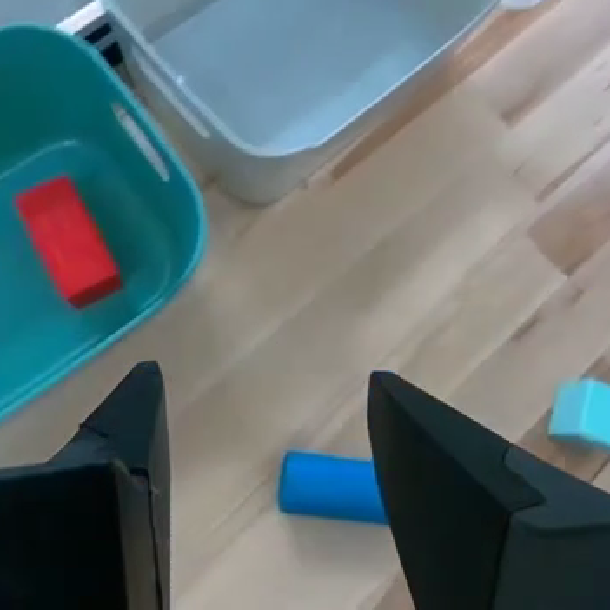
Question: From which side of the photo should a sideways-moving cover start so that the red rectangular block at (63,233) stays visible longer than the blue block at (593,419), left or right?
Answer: Right.

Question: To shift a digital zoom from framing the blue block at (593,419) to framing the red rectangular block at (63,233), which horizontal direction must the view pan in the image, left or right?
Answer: Left.

